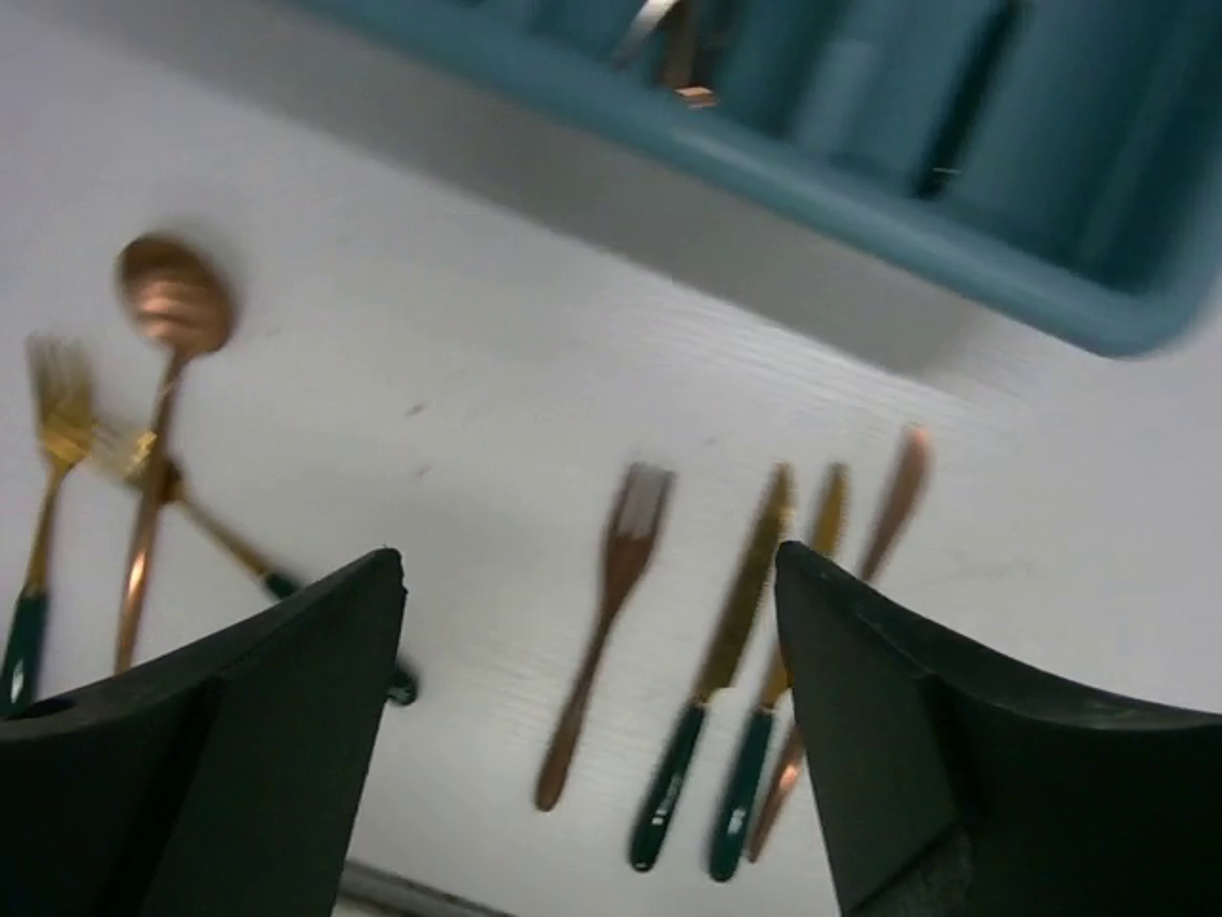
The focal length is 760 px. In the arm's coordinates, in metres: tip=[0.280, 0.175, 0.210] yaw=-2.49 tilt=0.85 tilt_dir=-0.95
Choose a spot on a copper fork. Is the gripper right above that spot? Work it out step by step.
Copper fork: at (615, 583)
Spot straight below the gripper: (591, 500)
Gap right in the picture ≈ 0.010 m
Gap up in the picture ≈ -0.036 m
Picture right, in the arm's axes = (cos(yaw), sin(yaw)) = (cos(-2.49), sin(-2.49)) = (-0.795, -0.606)
Picture up, in the arm's axes = (-sin(yaw), cos(yaw)) = (0.606, -0.795)
Move = gap right × picture right + gap up × picture up = 0.010 × (-0.795, -0.606) + (-0.036) × (0.606, -0.795) = (-0.030, 0.023) m
New position = tip + move = (0.280, 0.175) + (-0.030, 0.023) = (0.250, 0.198) m
Distance to move = √((-0.030)² + 0.023²) = 0.038 m
Lined up (within 0.02 m)? 0.038 ≥ 0.02, so no
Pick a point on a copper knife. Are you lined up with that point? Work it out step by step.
Copper knife: at (888, 507)
Spot straight below the gripper: (591, 500)
Gap right in the picture ≈ 0.132 m
Gap up in the picture ≈ -0.005 m
Picture right, in the arm's axes = (cos(yaw), sin(yaw)) = (cos(-2.49), sin(-2.49)) = (-0.795, -0.606)
Picture up, in the arm's axes = (-sin(yaw), cos(yaw)) = (0.606, -0.795)
Move = gap right × picture right + gap up × picture up = 0.132 × (-0.795, -0.606) + (-0.005) × (0.606, -0.795) = (-0.108, -0.076) m
New position = tip + move = (0.280, 0.175) + (-0.108, -0.076) = (0.172, 0.099) m
Distance to move = √((-0.108)² + (-0.076)²) = 0.132 m
Lined up (within 0.02 m)? 0.132 ≥ 0.02, so no
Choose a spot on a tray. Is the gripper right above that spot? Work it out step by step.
Tray: at (898, 220)
Spot straight below the gripper: (591, 500)
Gap right in the picture ≈ 0.097 m
Gap up in the picture ≈ 0.092 m
Picture right, in the arm's axes = (cos(yaw), sin(yaw)) = (cos(-2.49), sin(-2.49)) = (-0.795, -0.606)
Picture up, in the arm's axes = (-sin(yaw), cos(yaw)) = (0.606, -0.795)
Move = gap right × picture right + gap up × picture up = 0.097 × (-0.795, -0.606) + 0.092 × (0.606, -0.795) = (-0.021, -0.132) m
New position = tip + move = (0.280, 0.175) + (-0.021, -0.132) = (0.259, 0.043) m
Distance to move = √((-0.021)² + (-0.132)²) = 0.134 m
Lined up (within 0.02 m)? 0.134 ≥ 0.02, so no
